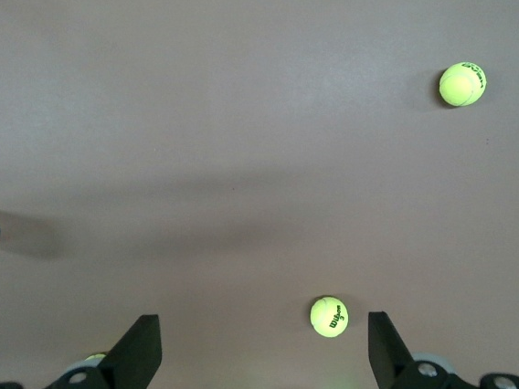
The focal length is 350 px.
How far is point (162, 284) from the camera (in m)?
0.672
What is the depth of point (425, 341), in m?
0.684
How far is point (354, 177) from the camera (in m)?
0.621
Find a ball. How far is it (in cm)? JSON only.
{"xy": [463, 82], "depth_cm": 52.8}
